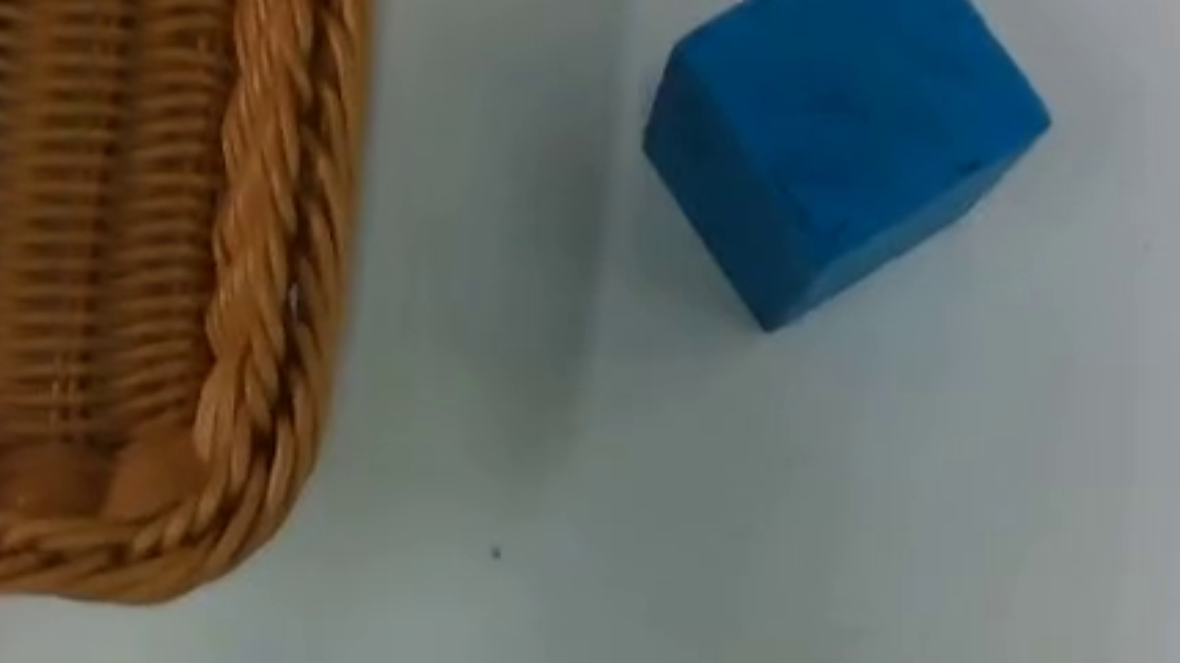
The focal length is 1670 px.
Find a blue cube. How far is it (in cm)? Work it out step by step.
Position in the image: (845, 116)
Endpoints: (685, 217), (983, 19)
Span in pixels = sqrt((983 - 685)**2 + (217 - 19)**2) = 358 px
Physical span ~ 6.7 cm
Depth = focal length * physical span / span in pixels = 1670 * 6.7 / 358 = 31.3 cm
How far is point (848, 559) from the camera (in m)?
0.341
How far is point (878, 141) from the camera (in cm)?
30.2
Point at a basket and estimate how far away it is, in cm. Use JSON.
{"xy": [273, 323], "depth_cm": 28.3}
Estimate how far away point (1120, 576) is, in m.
0.340
